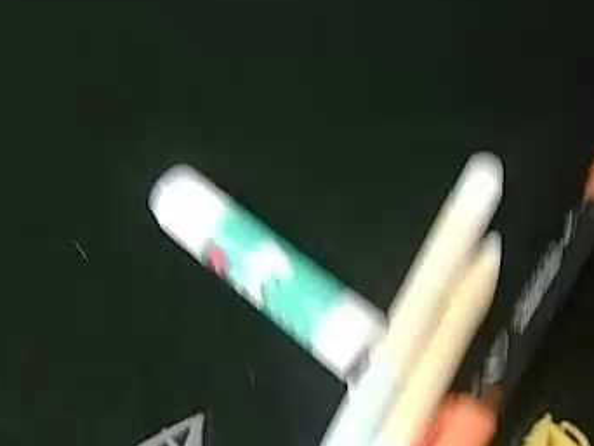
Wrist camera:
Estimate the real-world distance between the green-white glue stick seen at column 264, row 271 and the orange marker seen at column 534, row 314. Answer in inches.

3.2

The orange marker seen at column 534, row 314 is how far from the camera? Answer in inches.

9.0

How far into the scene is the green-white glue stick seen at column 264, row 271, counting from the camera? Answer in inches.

9.7

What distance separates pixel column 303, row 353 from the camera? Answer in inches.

9.4

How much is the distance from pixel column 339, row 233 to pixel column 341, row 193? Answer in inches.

0.5

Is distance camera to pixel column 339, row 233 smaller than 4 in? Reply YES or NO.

NO.

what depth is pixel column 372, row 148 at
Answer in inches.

10.2

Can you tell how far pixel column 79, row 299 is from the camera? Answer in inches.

10.1

